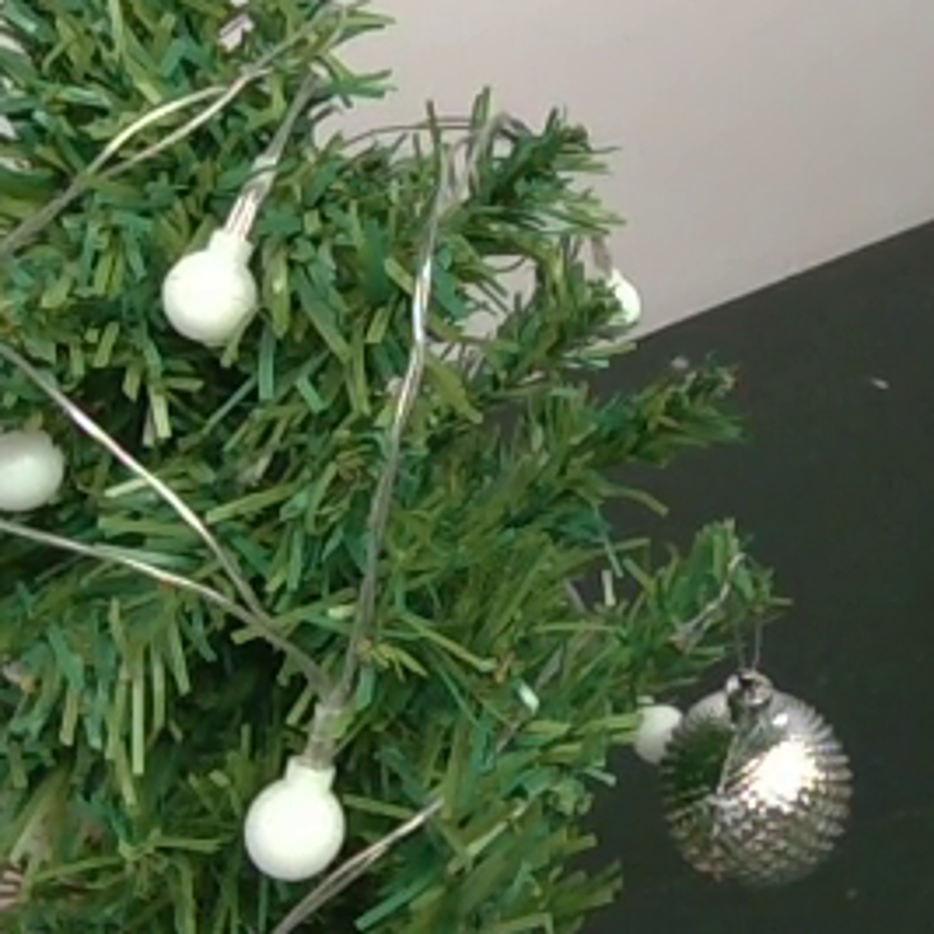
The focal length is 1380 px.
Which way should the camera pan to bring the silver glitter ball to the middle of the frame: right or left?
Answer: Right
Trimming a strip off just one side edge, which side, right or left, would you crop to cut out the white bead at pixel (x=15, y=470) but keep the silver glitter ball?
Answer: Left
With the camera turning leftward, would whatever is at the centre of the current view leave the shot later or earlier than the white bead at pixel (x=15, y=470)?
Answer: Earlier
